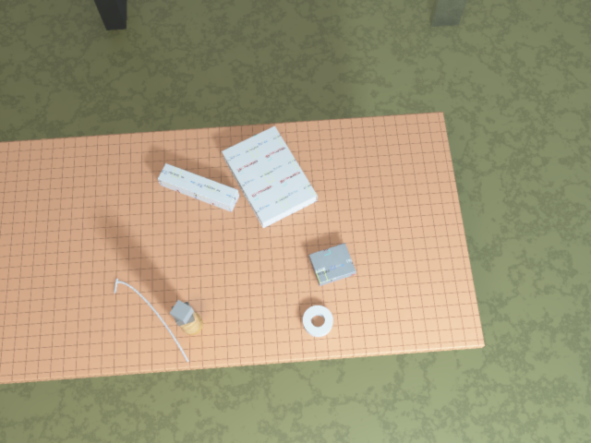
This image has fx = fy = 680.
When you look at this photo, can you tell me which of the two, the cube at (x=181, y=312) or the box at (x=199, y=187), is positioned farther away from the camera that took it?
=> The box.
Say the depth of the spot at (x=419, y=198).
=> 5.4 feet.
closer one? the spot at (x=166, y=122) / the spot at (x=586, y=401)
=> The spot at (x=586, y=401).
does the spot at (x=562, y=142) exceed 20 feet in distance from the camera
Yes or no?
=> No.
